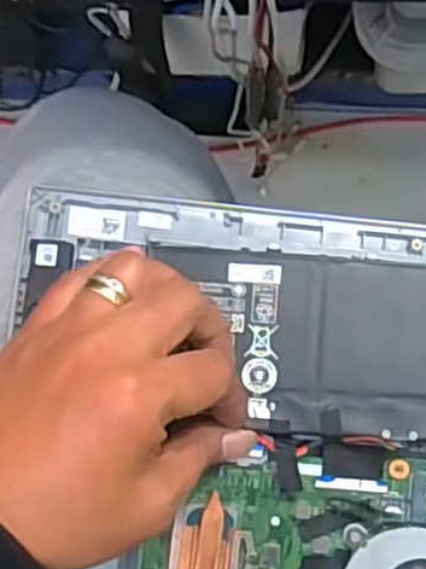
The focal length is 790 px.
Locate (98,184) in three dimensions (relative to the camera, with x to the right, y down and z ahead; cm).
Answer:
(-5.5, -4.9, 40.3)

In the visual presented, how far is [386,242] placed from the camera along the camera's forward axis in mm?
384

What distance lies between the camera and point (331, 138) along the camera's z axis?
100.5cm

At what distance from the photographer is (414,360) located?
1.189ft

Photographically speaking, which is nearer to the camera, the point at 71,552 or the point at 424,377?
the point at 71,552

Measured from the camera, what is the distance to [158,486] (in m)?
0.313

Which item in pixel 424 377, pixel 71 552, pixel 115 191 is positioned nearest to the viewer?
pixel 71 552

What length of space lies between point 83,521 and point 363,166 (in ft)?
2.566

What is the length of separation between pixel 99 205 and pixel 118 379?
0.122 metres

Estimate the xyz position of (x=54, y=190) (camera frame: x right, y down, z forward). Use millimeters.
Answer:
(-74, -45, 397)

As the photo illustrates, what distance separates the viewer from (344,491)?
0.365 m

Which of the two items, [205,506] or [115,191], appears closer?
[205,506]

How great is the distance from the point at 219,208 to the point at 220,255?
0.025 meters

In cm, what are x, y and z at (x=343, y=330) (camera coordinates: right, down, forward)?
(6.2, 2.2, 36.9)

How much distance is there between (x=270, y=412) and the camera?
14.41 inches

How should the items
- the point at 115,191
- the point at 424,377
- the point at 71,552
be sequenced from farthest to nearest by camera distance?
the point at 115,191 → the point at 424,377 → the point at 71,552

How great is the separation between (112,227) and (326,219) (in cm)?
10.4

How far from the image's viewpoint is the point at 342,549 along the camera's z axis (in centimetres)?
36.3

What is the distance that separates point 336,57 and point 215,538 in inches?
25.54

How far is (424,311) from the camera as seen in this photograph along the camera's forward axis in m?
0.365

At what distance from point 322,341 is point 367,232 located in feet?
0.195

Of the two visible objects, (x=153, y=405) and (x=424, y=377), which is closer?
(x=153, y=405)

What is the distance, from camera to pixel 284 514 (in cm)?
36.6
